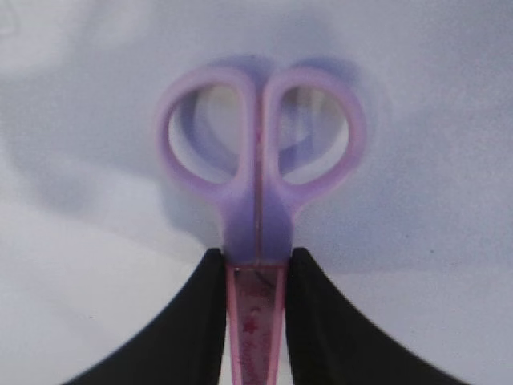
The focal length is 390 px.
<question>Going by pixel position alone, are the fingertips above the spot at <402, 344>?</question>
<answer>Yes.</answer>
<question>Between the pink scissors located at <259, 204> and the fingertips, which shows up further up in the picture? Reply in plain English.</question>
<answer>The pink scissors located at <259, 204> is further up in the picture.</answer>
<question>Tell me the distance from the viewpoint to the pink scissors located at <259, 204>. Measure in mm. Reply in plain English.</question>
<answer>The pink scissors located at <259, 204> appears at a camera distance of 112 mm.</answer>
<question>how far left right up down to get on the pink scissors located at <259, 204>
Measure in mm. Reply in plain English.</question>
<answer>Lining the jaws up with the pink scissors located at <259, 204> requires a translation of 2 mm right and 20 mm up.</answer>
